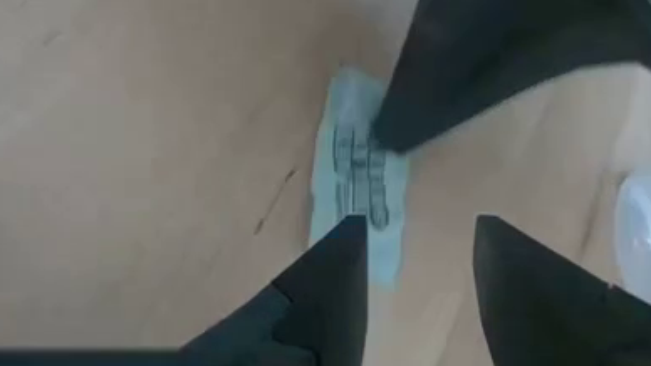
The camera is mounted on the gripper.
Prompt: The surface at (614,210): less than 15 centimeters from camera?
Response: no

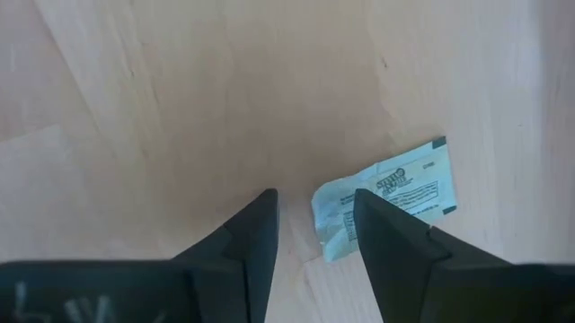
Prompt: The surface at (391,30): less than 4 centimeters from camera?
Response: no

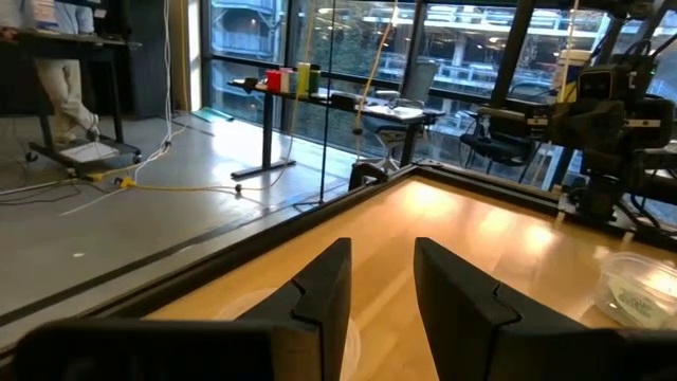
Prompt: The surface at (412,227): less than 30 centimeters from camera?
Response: no

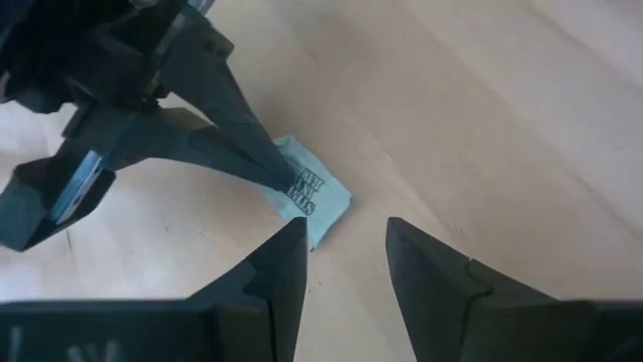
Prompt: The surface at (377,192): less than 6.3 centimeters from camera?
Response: no

